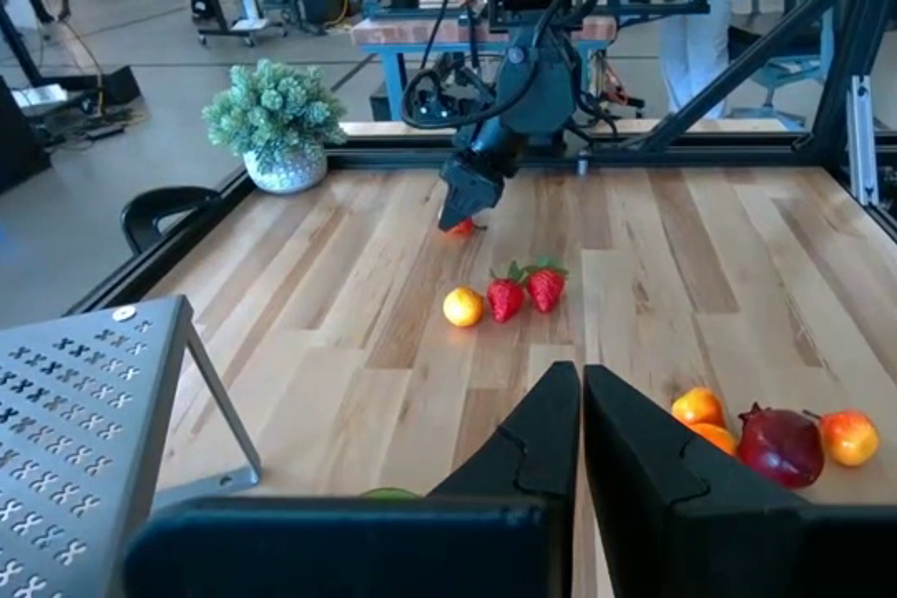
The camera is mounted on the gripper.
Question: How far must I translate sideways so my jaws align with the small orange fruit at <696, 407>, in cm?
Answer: right by 10 centimeters

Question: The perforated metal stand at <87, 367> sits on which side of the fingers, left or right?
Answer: left

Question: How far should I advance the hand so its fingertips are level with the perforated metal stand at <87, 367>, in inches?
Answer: about 4 inches

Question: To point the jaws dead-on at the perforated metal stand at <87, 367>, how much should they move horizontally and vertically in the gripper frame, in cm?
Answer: left by 19 centimeters / down by 5 centimeters

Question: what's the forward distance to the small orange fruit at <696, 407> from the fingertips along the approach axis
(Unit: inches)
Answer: about 8 inches

